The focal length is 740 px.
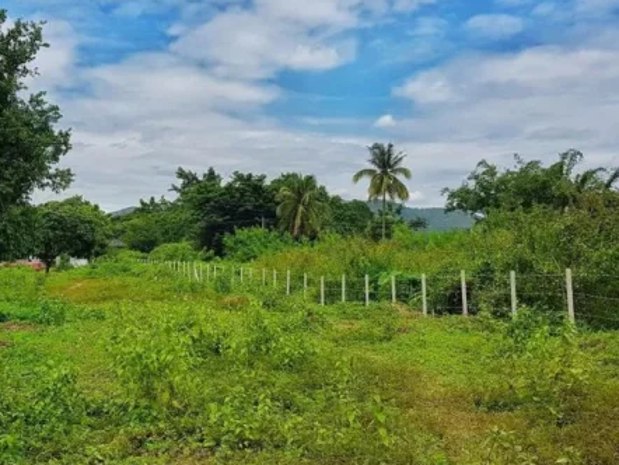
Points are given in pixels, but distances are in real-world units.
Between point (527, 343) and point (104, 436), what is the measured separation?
4.97 metres

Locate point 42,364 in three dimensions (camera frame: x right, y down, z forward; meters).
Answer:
(-3.17, 1.58, 8.58)

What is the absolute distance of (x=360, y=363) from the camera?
29.0ft

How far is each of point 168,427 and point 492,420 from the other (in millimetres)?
2652

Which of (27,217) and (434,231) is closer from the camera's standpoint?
(27,217)

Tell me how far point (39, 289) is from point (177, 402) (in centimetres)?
2316

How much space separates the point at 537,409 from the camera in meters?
6.47

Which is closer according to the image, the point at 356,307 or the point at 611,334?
the point at 611,334

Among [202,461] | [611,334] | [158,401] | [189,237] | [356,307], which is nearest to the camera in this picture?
[202,461]

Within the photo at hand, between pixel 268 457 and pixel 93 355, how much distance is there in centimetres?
564

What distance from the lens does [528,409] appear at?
6.52m

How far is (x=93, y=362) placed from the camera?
9.35 metres

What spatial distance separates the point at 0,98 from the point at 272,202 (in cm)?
3670

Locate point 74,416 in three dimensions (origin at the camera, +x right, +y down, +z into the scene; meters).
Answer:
(-1.94, 1.52, 6.02)

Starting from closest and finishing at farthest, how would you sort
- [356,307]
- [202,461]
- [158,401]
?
[202,461]
[158,401]
[356,307]

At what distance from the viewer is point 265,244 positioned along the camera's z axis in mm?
45103

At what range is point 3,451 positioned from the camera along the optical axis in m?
4.99

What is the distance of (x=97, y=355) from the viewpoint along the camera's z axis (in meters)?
9.91

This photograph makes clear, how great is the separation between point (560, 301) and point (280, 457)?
9.77 meters

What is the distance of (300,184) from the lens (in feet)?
171

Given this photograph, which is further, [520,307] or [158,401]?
[520,307]

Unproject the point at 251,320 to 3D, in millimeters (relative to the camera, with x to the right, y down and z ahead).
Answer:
(-771, 1140, 9696)

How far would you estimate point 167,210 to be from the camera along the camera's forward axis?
6998 centimetres
